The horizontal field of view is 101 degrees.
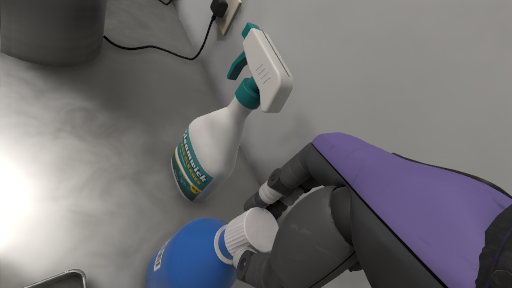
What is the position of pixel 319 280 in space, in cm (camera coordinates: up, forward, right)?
(-5.2, 8.1, 2.4)

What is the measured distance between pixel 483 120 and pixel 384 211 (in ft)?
0.841

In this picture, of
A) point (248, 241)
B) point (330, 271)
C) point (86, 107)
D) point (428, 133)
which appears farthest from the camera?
point (86, 107)

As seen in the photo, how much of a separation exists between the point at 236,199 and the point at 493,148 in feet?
1.176

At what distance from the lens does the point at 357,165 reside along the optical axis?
8.0cm

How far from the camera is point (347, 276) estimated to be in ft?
1.113

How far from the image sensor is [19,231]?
0.776 feet

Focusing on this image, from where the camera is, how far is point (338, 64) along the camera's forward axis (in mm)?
320

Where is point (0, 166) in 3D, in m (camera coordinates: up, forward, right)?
(-0.027, 0.257, -0.310)

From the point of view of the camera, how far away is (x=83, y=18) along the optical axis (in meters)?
0.334

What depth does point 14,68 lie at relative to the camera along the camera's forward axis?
327 mm

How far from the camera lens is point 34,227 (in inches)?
9.63

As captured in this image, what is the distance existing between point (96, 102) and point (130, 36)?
231 mm

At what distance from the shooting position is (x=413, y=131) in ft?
0.853

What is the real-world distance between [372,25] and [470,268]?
1.060ft

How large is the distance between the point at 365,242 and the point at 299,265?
31 mm

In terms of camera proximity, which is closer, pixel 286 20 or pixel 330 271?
pixel 330 271

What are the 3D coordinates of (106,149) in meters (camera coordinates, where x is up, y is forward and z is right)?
(-0.009, 0.335, -0.236)

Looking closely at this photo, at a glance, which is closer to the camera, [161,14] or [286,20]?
[286,20]

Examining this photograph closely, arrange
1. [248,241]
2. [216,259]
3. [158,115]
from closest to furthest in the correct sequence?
[248,241], [216,259], [158,115]

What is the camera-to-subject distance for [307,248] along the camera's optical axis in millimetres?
78

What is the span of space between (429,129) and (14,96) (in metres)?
0.558

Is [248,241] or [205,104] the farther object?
[205,104]
